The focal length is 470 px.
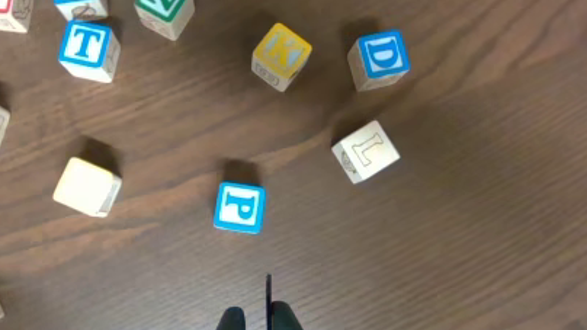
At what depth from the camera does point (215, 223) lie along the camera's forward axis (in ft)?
0.990

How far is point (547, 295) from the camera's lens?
357mm

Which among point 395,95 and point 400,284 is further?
point 395,95

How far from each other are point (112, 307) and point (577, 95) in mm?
382

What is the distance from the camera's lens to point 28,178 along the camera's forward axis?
1.041 ft

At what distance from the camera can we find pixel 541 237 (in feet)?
1.192

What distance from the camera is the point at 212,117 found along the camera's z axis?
0.343 m

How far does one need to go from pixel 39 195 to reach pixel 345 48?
0.816 feet

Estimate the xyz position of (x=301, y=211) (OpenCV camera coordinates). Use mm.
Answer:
(5, 34, 342)

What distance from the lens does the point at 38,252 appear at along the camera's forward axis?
12.22 inches

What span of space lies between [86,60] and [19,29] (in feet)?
0.237

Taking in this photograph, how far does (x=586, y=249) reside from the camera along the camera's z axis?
14.43 inches

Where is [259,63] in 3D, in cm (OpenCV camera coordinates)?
(-2.4, -7.0, 32.7)

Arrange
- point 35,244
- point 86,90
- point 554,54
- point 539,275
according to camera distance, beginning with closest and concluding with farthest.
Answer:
point 35,244, point 86,90, point 539,275, point 554,54

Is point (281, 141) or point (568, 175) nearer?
point (281, 141)

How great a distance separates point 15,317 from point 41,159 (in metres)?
0.111

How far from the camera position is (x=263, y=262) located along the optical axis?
0.332 m

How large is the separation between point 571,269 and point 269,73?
26.3 cm

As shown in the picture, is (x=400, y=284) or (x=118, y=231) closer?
(x=118, y=231)

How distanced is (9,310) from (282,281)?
18.9 centimetres

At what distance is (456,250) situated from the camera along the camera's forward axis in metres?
0.353

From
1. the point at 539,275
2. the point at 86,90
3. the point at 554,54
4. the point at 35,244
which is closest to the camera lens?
the point at 35,244

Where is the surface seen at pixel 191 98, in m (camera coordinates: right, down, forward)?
(-0.076, -0.049, 0.343)
